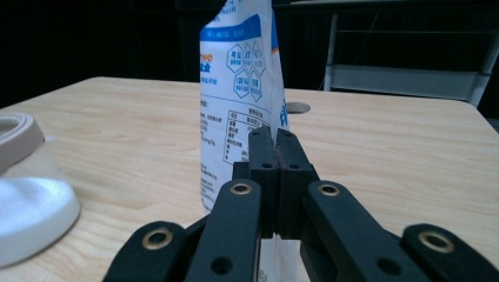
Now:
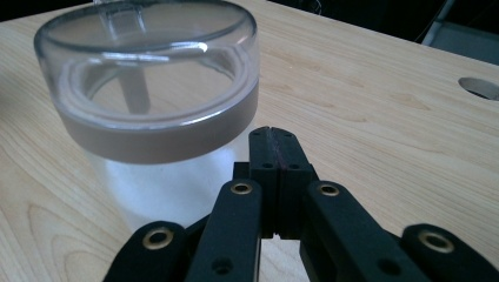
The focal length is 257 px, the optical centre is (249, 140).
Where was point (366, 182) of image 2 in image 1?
[176, 188]
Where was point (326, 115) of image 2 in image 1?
[166, 152]
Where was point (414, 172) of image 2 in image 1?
hidden
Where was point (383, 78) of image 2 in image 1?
hidden
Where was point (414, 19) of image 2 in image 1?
[313, 67]
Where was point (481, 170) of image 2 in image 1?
hidden
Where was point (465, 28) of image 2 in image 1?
[350, 66]
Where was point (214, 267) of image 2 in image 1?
on the gripper
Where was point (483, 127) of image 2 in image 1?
hidden
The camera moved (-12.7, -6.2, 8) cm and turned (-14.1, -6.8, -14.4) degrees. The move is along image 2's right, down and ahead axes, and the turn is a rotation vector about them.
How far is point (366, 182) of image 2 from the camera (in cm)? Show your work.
Same point in image 1: (176, 188)
Lens distortion: small
With the camera's turn undone = (176, 188) rotated by (14.1, 6.8, 14.4) degrees = (207, 109)
Disparity in x = 207 - 366 = -159 px
Pixels from centre = 207 - 249 = -42 px
Depth = (focal length * move right - pixels from centre * move ahead) / disparity = (257 * (-12.7) - (-42) * 8) / (-159) = (-3263.9 - (-336)) / (-159) = -2927.9 / (-159) = 18.4 cm
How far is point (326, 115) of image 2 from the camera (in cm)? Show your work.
Same point in image 1: (166, 152)
Lens distortion: small
With the camera's turn undone = (166, 152) rotated by (14.1, 6.8, 14.4) degrees = (204, 72)
Disparity in x = 204 - 326 = -122 px
Pixels from centre = 204 - 249 = -45 px
Depth = (focal length * move right - pixels from centre * move ahead) / disparity = (257 * (-12.7) - (-45) * 8) / (-122) = (-3263.9 - (-360)) / (-122) = -2903.9 / (-122) = 23.8 cm
